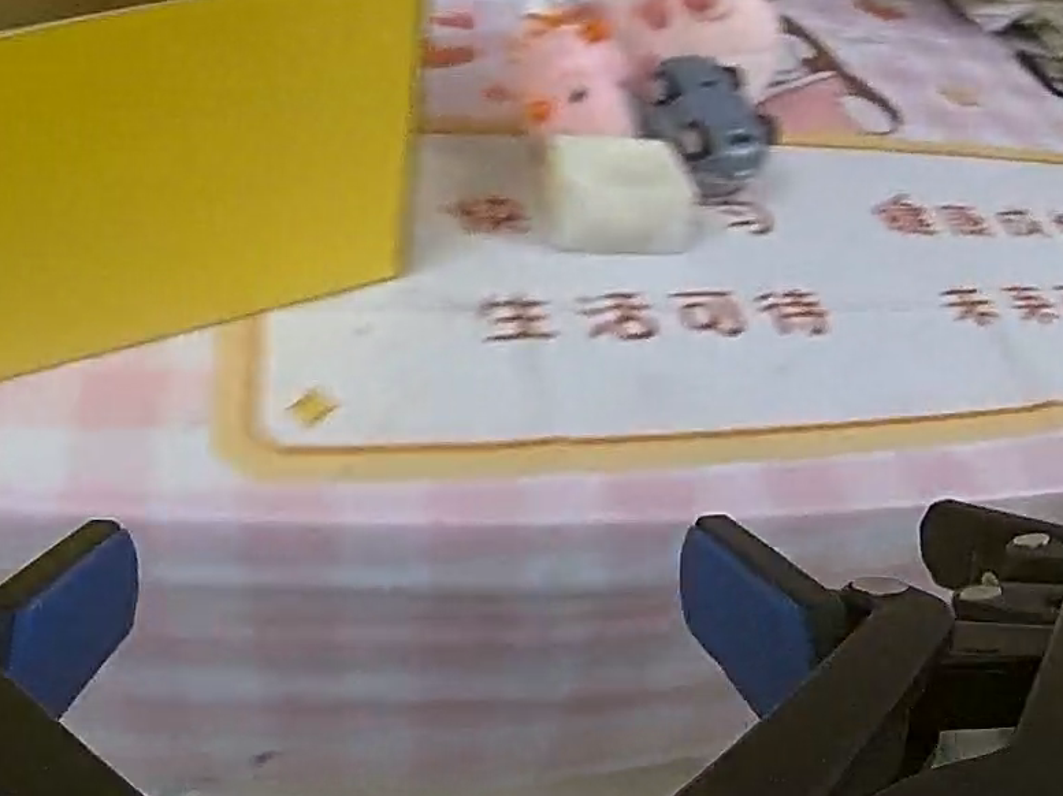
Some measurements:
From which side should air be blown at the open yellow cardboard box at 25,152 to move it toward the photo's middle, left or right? left
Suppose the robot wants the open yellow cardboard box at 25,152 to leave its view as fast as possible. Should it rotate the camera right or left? right
